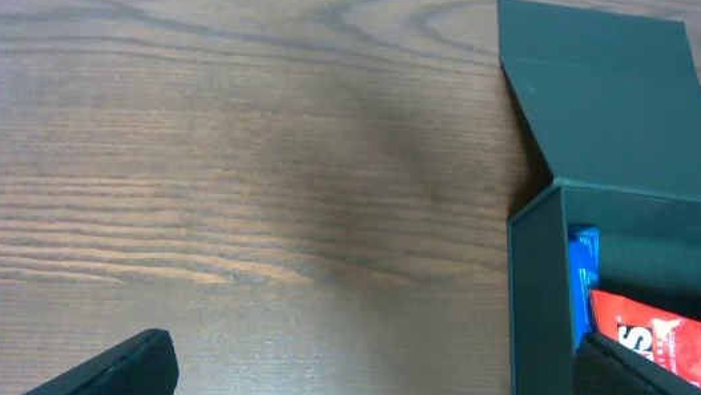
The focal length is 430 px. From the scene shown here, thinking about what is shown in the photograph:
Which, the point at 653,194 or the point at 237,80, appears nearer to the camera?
the point at 653,194

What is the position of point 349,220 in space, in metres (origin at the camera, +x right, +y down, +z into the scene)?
(-0.001, 0.018, 0.339)

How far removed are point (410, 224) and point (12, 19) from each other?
392 mm

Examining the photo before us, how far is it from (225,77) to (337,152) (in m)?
0.120

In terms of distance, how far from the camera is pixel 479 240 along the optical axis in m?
0.338

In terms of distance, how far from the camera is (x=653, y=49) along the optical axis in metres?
0.417

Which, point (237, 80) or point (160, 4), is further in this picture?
point (160, 4)

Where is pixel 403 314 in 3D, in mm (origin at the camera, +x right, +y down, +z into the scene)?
(39, 86, 315)

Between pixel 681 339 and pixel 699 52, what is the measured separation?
32.3 centimetres

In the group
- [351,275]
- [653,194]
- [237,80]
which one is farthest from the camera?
[237,80]

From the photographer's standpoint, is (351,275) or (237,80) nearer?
(351,275)

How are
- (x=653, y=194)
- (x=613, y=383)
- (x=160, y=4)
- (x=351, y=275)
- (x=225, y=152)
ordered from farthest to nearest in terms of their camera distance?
1. (x=160, y=4)
2. (x=225, y=152)
3. (x=351, y=275)
4. (x=653, y=194)
5. (x=613, y=383)

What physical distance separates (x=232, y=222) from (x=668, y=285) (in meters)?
0.347

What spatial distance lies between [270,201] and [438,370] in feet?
0.580

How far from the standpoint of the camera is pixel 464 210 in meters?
0.346

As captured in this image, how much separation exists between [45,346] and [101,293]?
0.046m

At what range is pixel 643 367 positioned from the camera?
0.072 m

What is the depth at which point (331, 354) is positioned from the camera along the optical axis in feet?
0.995

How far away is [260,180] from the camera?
0.348 meters

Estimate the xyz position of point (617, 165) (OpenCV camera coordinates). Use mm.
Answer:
(179, -21, 280)

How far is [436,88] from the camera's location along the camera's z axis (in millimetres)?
388

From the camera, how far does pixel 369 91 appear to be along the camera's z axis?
15.10 inches

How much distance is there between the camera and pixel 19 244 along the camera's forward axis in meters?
0.321
